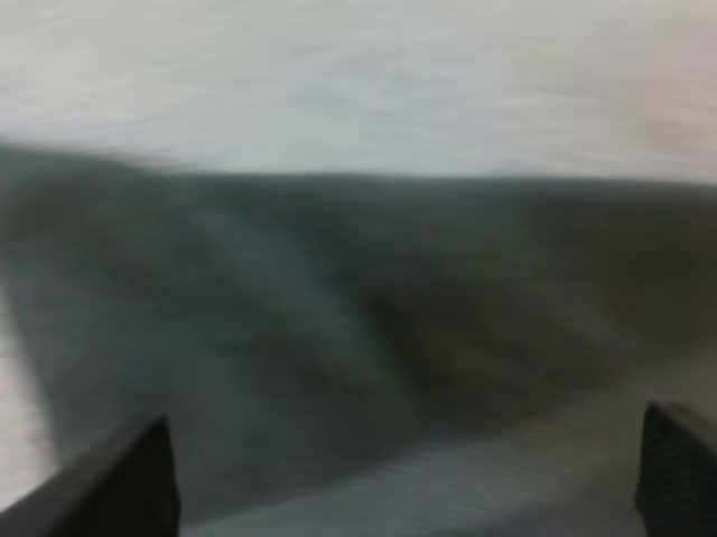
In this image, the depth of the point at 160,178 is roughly 8.5 in.
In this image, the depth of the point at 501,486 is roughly 8.9 in.
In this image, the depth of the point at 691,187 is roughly 8.8 in.
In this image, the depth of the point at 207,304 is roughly 6.9 in.
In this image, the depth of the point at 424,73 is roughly 9.5 in.
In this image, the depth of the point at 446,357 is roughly 6.5 in.
